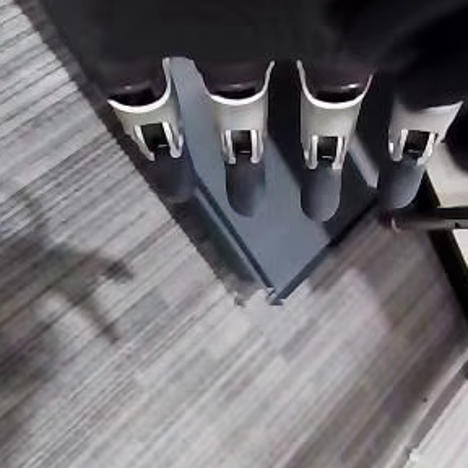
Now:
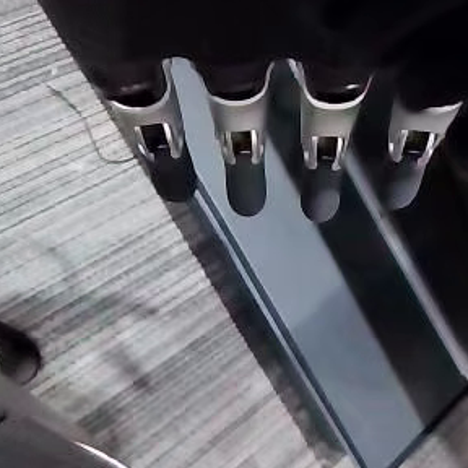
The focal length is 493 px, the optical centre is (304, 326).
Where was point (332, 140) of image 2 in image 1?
on the gripper
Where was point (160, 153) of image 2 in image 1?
on the gripper
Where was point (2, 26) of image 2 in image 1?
out of view
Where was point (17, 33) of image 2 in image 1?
out of view
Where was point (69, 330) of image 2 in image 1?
out of view
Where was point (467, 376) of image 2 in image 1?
[373, 187]
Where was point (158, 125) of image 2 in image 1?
on the gripper
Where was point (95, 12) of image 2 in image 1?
on the gripper
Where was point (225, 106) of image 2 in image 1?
on the gripper
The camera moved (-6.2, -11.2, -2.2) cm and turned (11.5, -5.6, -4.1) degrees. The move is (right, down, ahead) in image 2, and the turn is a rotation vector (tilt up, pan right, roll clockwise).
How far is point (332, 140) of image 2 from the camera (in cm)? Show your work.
Same point in image 1: it moves with the camera, so can't triangulate
Depth by eye ≈ 13.9 cm
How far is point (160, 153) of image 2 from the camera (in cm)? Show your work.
Same point in image 1: it moves with the camera, so can't triangulate
Depth by eye ≈ 13.2 cm
